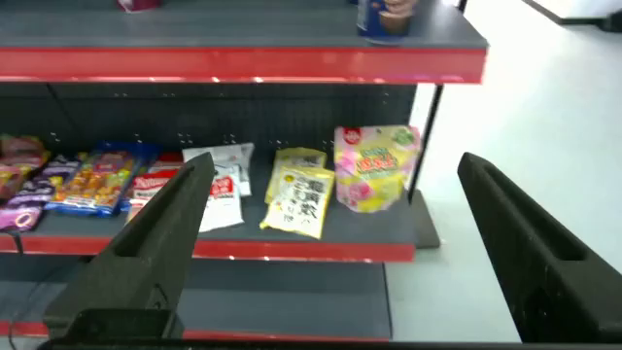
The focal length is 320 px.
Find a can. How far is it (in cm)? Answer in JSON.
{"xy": [385, 15], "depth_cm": 36.6}
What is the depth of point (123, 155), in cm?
84.3
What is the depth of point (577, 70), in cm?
216.2
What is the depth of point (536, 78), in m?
2.11
